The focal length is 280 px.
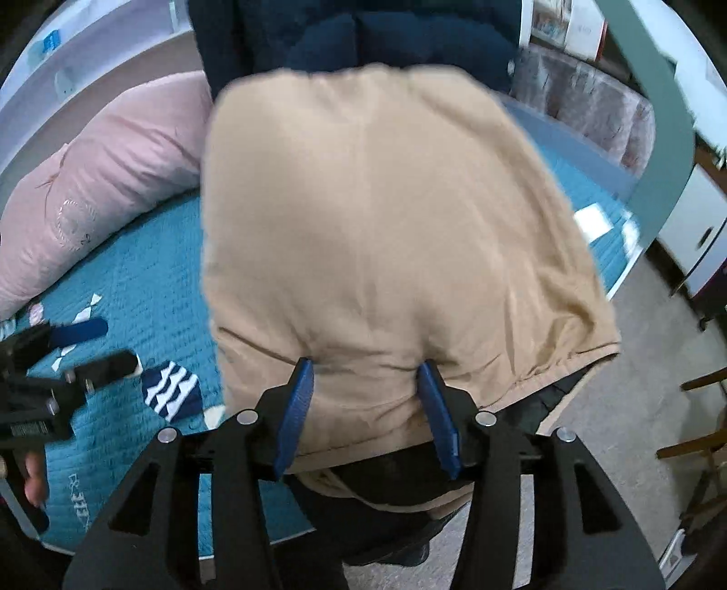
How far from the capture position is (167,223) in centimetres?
37.2

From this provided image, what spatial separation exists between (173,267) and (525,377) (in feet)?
1.30

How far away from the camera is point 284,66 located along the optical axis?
0.25m

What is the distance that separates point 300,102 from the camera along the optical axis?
0.13 meters

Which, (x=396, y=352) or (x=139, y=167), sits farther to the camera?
(x=139, y=167)

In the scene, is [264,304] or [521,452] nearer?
[521,452]

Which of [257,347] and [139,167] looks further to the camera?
[139,167]

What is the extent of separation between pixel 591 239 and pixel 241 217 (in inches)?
17.95

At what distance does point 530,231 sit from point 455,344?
9.1cm

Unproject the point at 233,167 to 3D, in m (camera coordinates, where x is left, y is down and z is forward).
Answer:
(0.069, -0.068, 0.127)

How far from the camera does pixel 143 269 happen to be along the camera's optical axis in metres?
0.31

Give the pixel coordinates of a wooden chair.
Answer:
[701,444]

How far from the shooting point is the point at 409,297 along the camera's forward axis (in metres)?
0.12

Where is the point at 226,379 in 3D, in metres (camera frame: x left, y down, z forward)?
(0.067, 0.041, 0.121)

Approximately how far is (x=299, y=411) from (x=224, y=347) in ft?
0.19

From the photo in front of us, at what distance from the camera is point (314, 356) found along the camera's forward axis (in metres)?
0.12

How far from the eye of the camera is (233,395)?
0.12m

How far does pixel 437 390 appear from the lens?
9.3cm
